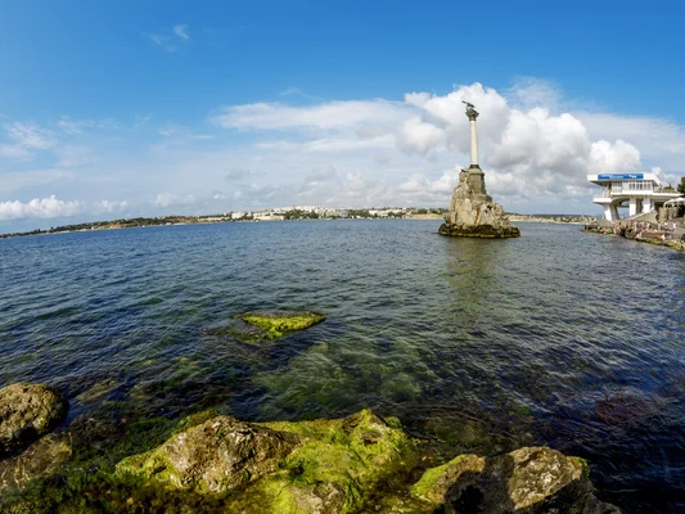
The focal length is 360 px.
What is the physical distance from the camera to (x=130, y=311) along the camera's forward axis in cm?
2370

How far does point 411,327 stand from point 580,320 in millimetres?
9393

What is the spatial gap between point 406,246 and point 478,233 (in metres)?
21.4

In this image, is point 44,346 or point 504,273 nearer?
point 44,346

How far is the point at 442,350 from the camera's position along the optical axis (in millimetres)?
15575

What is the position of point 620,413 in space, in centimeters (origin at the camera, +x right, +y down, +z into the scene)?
(819, 462, 1052)

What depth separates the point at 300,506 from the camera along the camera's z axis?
684cm

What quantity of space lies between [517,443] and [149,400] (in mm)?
11137

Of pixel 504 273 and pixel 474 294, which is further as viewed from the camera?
pixel 504 273

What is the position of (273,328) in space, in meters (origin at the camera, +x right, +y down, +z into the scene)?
(-3.58, 3.70, 18.54)

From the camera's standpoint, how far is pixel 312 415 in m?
10.7

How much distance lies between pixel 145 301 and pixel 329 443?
22.8 meters

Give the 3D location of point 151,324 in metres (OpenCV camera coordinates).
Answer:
(-10.88, 3.86, 20.48)

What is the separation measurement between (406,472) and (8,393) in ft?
38.3

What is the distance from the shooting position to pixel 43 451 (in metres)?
9.37

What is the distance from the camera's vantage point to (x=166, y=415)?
1086cm

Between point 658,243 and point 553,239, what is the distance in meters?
21.3

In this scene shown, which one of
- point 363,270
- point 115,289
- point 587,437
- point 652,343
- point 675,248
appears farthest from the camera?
point 675,248

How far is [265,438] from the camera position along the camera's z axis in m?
8.39

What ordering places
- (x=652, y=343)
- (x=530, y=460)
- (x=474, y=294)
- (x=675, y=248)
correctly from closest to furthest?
1. (x=530, y=460)
2. (x=652, y=343)
3. (x=474, y=294)
4. (x=675, y=248)

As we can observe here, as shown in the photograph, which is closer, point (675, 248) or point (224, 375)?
point (224, 375)

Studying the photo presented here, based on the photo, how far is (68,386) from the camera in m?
13.2

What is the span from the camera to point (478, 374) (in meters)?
13.1
